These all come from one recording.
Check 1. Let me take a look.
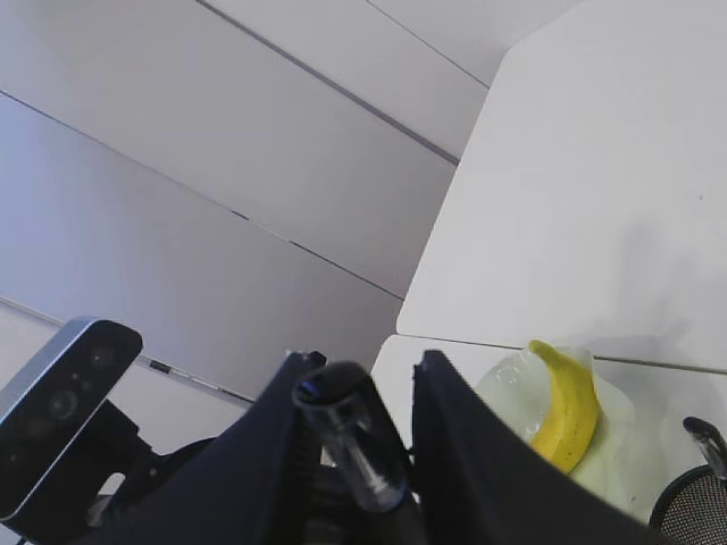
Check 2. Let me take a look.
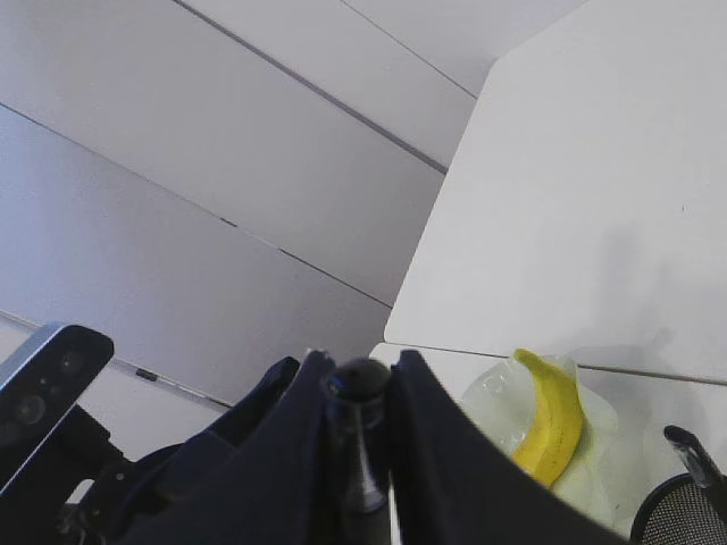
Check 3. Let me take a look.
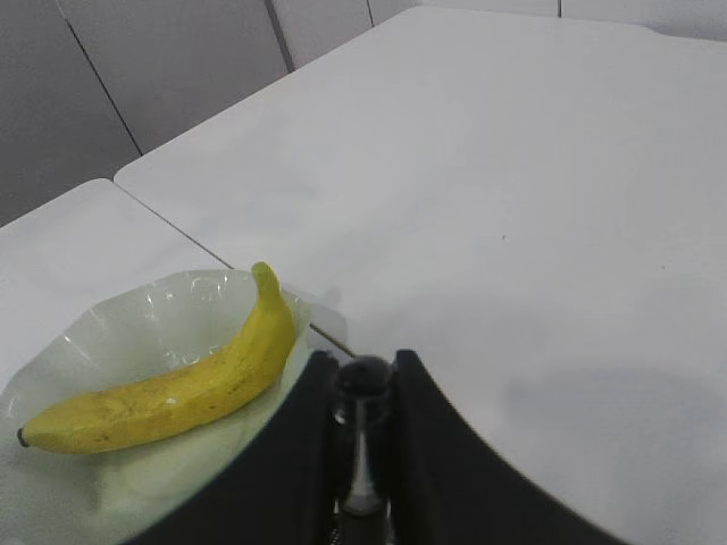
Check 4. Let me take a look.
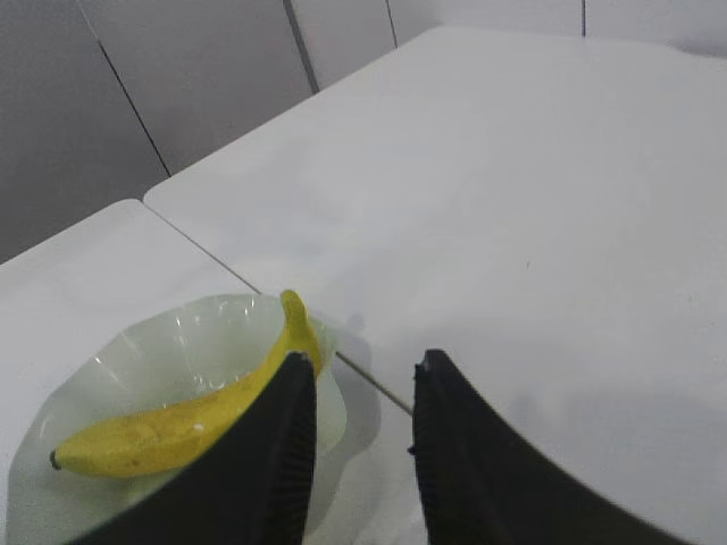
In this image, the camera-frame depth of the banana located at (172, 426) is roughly 38.5 centimetres.
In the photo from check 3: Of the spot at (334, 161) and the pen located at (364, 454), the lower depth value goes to the pen located at (364, 454).
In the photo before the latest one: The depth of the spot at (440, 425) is 8.6 centimetres.
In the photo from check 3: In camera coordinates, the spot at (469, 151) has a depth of 59.6 centimetres.
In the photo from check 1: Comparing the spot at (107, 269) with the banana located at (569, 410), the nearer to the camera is the banana located at (569, 410).
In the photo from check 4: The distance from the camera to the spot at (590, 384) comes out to 37.8 centimetres.
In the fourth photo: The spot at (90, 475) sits 37.5 centimetres from the camera.
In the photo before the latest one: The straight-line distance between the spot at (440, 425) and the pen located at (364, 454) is 1.7 centimetres.
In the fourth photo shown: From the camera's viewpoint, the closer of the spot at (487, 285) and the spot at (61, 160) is the spot at (487, 285).
